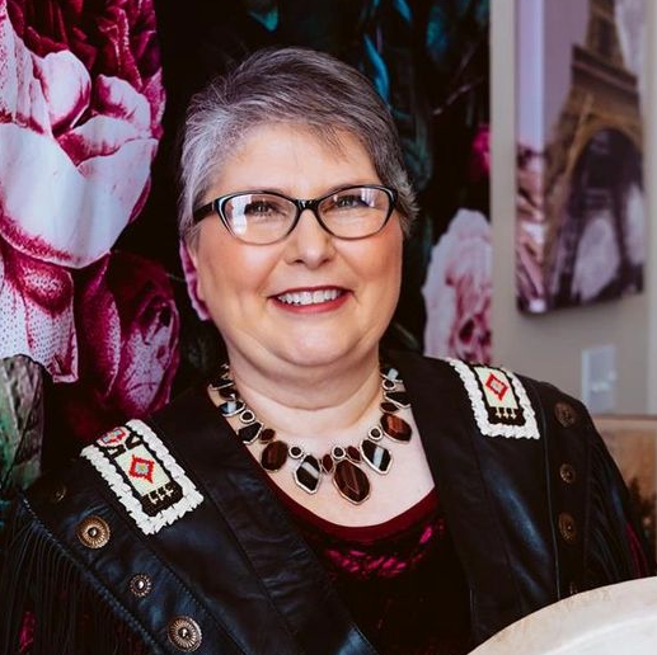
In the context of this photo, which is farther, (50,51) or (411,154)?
(411,154)

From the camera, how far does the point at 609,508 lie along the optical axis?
1.47m

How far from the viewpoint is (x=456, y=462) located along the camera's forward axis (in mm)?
1392

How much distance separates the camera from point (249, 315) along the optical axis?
1.32m

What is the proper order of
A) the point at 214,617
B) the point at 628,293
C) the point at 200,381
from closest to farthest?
the point at 214,617, the point at 200,381, the point at 628,293

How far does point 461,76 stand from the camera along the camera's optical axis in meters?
2.01

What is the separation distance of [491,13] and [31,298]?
1.12 metres

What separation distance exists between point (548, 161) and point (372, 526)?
3.65 feet

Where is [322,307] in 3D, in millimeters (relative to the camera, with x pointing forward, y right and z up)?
(1330, -7, 21)

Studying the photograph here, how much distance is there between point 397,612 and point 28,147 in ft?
1.97

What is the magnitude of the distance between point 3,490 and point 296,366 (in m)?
0.33

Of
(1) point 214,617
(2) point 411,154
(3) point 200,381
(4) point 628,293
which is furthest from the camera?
(4) point 628,293

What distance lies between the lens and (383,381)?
1.47 meters

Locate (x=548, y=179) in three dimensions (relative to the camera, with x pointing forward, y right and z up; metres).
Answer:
(2.25, 0.40, 0.27)

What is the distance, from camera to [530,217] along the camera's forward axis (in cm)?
222

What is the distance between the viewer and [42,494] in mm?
1226

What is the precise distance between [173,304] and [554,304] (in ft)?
3.24

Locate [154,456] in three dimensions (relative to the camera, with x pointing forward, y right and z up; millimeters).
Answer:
(1284, -179, -133)

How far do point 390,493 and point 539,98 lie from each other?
1.07 metres

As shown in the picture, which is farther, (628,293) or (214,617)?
(628,293)

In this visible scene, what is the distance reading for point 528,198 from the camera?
2.22 meters

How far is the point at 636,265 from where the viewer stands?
8.83 ft

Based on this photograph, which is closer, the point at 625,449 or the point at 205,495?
the point at 205,495
